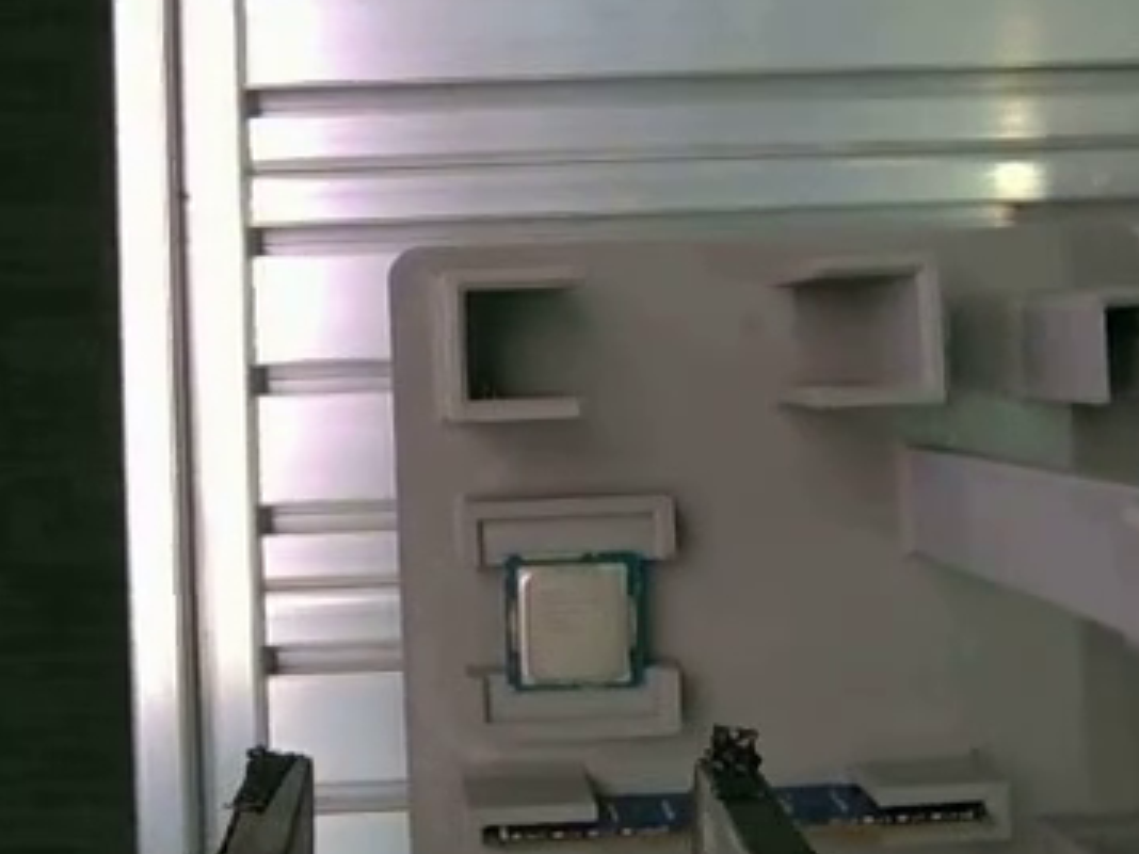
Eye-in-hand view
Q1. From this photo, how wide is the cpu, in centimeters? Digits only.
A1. 3.8

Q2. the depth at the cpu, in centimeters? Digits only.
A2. 34.3

